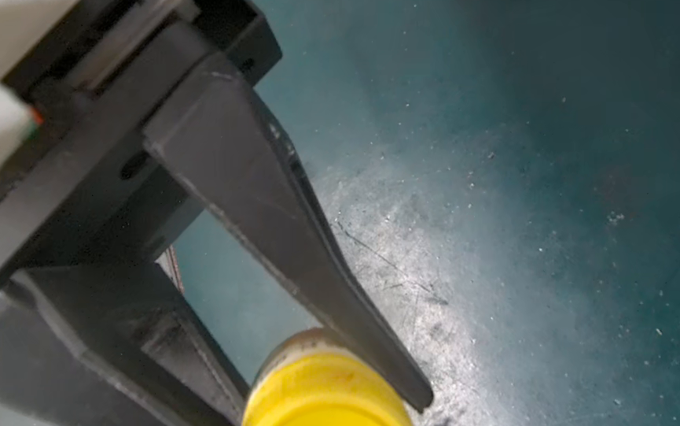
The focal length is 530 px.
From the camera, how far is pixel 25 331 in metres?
0.093

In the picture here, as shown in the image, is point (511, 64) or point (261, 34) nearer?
point (261, 34)

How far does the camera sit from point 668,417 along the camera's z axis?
22.0cm

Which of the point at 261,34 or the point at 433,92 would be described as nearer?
the point at 261,34

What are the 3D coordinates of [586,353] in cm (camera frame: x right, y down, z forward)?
(10.4, 5.4, 23.5)

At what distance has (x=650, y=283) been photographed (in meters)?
0.224

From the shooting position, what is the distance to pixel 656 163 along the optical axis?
0.222 meters

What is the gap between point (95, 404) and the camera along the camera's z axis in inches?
3.77

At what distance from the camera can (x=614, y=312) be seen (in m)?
0.230

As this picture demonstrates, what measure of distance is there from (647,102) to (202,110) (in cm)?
20.3

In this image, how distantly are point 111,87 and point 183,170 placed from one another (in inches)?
0.81

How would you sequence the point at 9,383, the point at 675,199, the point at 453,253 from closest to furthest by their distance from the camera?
the point at 9,383 < the point at 675,199 < the point at 453,253

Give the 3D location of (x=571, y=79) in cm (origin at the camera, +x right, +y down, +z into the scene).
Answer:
(10.4, -5.7, 23.9)

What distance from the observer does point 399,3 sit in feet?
0.930

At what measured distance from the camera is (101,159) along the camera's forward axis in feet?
0.307

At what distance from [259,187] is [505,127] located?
18.8cm

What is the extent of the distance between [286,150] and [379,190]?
0.615 feet

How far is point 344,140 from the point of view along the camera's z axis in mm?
299

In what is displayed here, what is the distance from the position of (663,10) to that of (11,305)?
250 mm

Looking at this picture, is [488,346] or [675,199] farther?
[488,346]

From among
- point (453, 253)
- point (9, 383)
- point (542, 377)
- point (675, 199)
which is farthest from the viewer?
point (453, 253)

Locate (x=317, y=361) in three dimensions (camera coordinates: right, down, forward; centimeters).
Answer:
(-0.4, 2.3, 9.2)

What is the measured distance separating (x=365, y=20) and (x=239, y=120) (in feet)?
0.724
